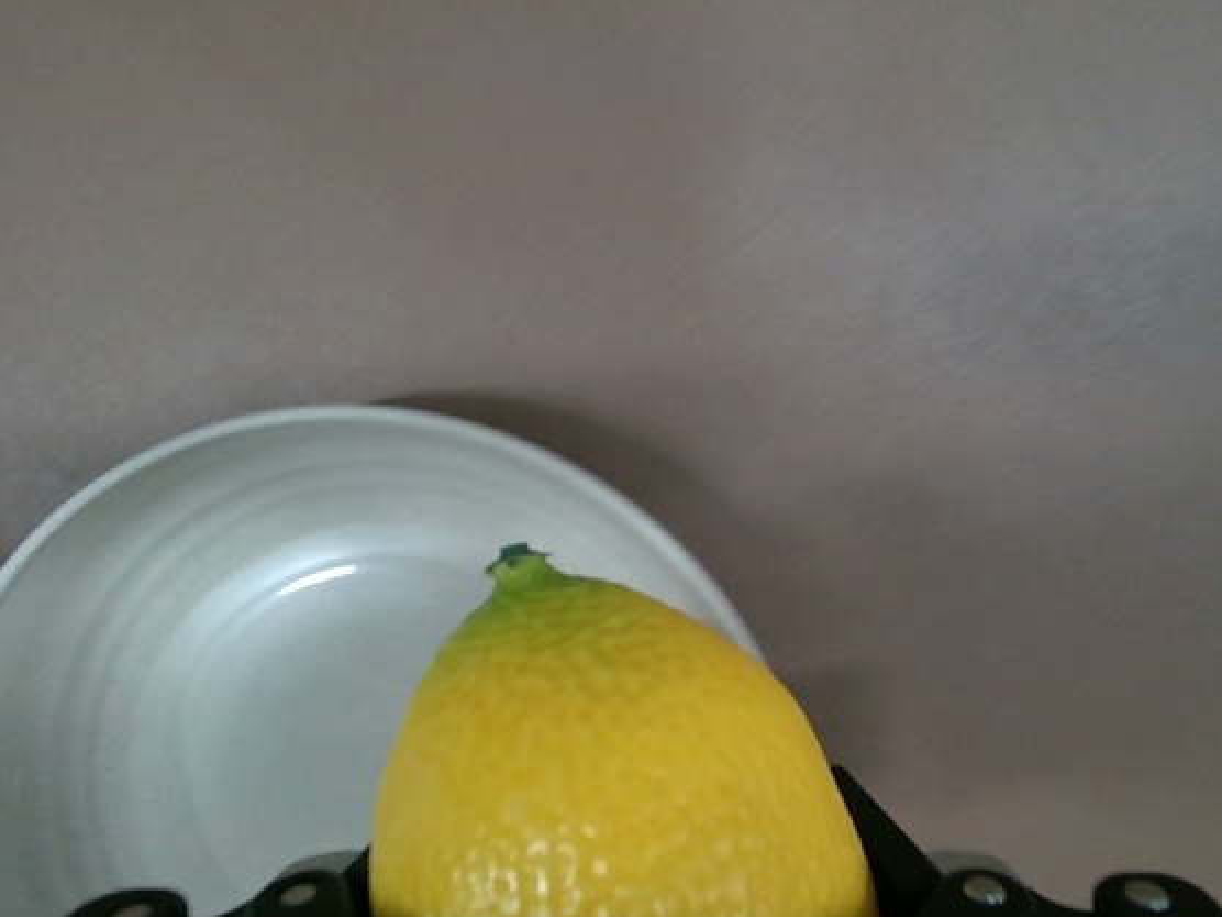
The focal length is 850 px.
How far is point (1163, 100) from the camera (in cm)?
19.2
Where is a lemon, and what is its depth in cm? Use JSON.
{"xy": [625, 788], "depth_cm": 9.4}
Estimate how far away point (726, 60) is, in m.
0.191
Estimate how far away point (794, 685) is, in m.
0.208
